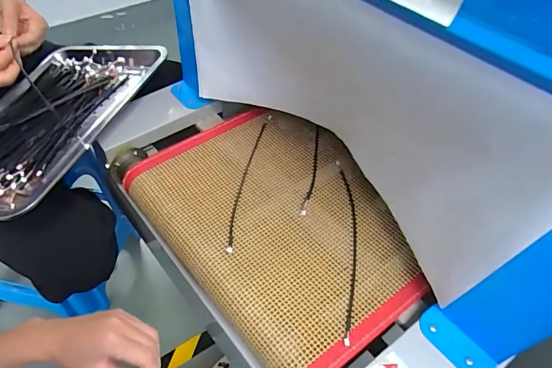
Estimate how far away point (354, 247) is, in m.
0.498
